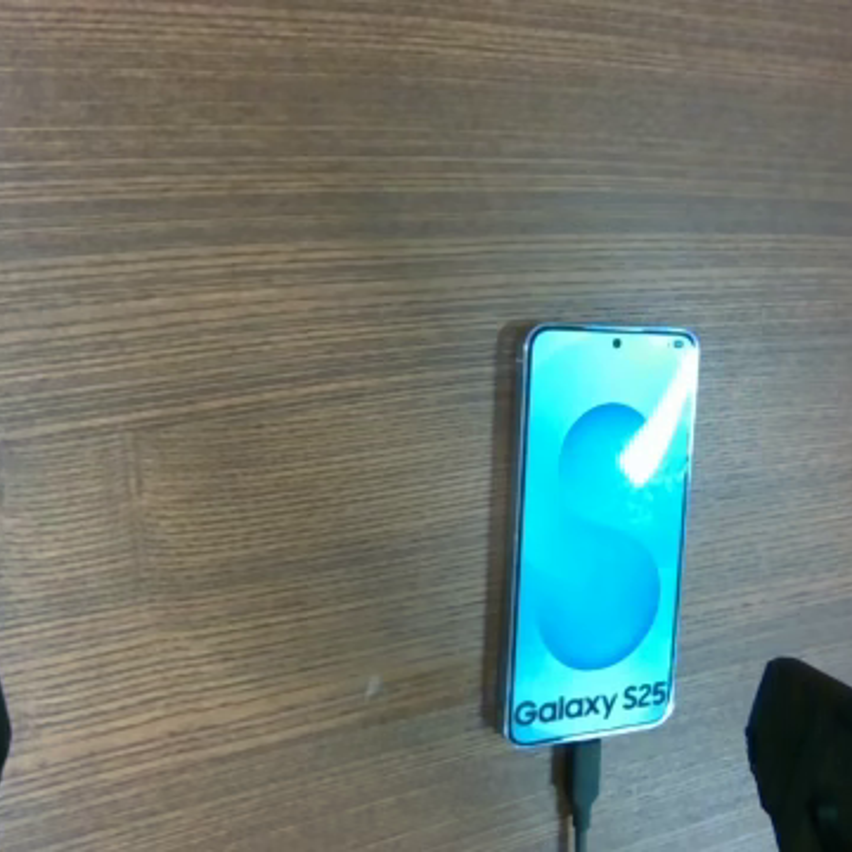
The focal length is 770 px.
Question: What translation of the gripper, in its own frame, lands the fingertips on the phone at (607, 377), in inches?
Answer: right 3.0; down 1.0; forward 6.7

